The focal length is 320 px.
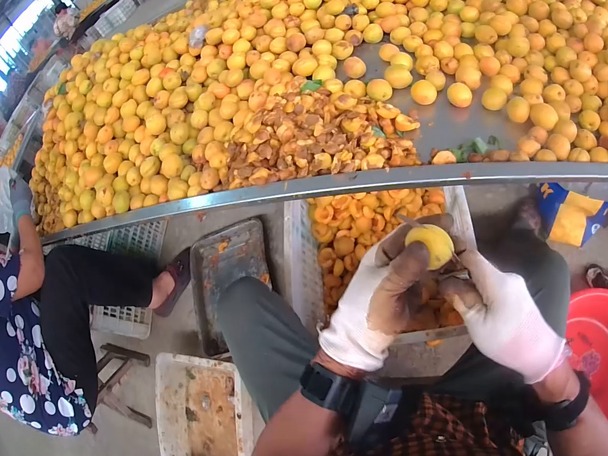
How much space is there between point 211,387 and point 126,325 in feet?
1.247

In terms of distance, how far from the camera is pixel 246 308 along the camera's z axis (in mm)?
478

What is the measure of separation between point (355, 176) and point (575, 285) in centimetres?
75.6

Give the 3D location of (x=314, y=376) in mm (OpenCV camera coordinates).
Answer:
(4, 136, 275)

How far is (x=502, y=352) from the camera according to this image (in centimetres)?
20.7

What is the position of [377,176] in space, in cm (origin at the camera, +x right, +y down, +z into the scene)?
(9.9, -7.1, 42.6)

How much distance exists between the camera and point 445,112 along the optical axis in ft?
1.666

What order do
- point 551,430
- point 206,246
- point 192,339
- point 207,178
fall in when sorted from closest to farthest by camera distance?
point 551,430, point 207,178, point 192,339, point 206,246

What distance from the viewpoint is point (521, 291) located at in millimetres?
220

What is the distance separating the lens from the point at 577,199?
55.0cm

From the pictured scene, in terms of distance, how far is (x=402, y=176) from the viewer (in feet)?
1.346

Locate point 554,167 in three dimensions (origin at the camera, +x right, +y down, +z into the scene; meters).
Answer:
(0.362, -0.100, 0.361)

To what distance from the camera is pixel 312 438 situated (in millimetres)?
262

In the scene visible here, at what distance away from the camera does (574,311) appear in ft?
2.026

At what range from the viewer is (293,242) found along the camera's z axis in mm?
659

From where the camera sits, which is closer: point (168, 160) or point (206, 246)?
point (168, 160)

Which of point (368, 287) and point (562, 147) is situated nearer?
point (368, 287)

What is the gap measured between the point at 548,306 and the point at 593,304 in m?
0.540

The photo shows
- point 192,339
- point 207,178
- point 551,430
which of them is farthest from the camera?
point 192,339

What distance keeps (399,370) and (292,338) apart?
1.391 ft

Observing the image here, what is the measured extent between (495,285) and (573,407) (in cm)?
14.5

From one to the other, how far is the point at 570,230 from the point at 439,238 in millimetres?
733

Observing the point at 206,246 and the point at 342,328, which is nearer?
the point at 342,328
